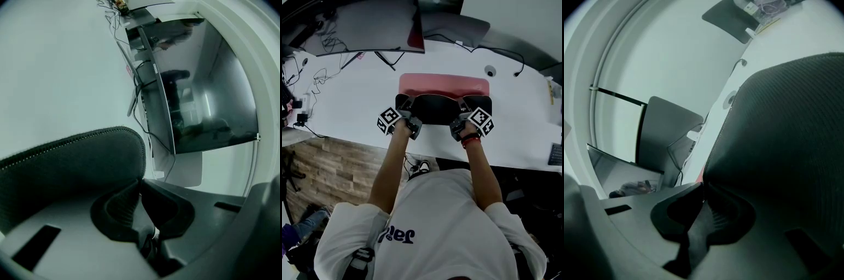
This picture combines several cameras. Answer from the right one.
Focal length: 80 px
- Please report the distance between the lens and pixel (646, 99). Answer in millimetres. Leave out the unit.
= 504
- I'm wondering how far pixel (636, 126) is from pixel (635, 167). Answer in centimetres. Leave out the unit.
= 49.3
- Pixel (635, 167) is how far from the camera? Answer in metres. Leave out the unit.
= 0.248
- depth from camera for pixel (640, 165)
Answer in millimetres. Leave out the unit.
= 263
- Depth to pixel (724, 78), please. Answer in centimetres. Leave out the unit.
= 51.5
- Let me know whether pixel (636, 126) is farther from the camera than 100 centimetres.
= no
